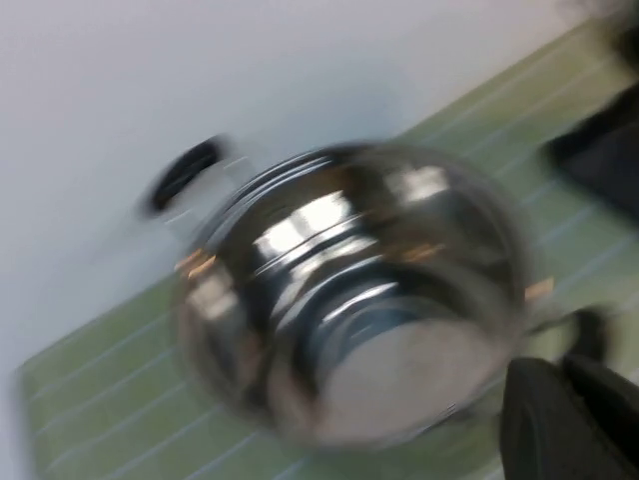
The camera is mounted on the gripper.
- the point at column 567, row 411 depth: 8.9 cm
- the point at column 337, row 279 to the point at column 54, row 36 straight line: 28.5 cm
- the point at column 214, row 88 camera range: 52.5 cm
- the point at column 565, row 442 camera distance: 8.1 cm
